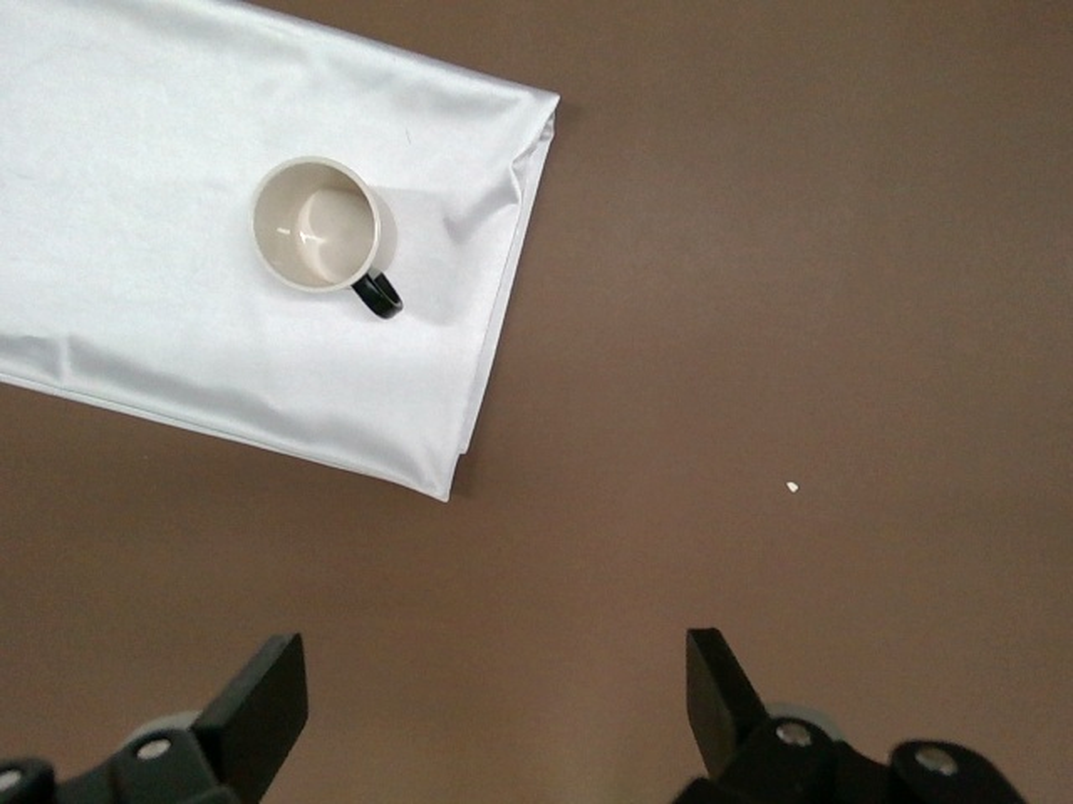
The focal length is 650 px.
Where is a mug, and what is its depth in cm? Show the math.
Position in the image: (322, 226)
Endpoints: (253, 204), (393, 251)
Span in pixels = √((393 − 253)² + (251 − 204)²) = 148 px
Physical span ≈ 11.1 cm
Depth = focal length × physical span ÷ span in pixels = 650 × 11.1 ÷ 148 = 48.8 cm
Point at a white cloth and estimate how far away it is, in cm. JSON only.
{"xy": [151, 109], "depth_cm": 51.8}
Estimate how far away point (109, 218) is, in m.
0.530
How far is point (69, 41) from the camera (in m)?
0.508
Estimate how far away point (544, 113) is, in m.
0.508
